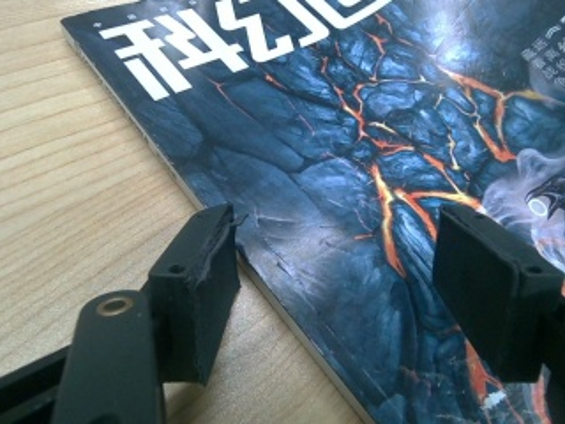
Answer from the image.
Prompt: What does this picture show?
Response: A glossy magazine with a dark blue cover and glowing orange cracks lies on a light wooden surface, seen between two black gripper fingers.

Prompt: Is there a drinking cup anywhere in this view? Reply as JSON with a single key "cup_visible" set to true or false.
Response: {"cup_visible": false}

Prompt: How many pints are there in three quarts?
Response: Six pints

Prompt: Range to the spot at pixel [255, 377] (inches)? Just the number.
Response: 3.8

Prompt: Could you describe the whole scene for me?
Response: A magazine with large white Chinese characters and artwork of dark blue, rock-like forms split by fiery orange veins lies on a pale wood-grain surface. Two black gripper fingers reach in from the lower left and the right, one on either side of the view. Light reflects off the glossy cover, and a wispy, smoke-like shape appears in the artwork on the right.

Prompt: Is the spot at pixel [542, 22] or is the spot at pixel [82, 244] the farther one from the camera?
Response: spot at pixel [542, 22]

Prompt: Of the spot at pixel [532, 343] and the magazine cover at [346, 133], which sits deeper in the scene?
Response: magazine cover at [346, 133]

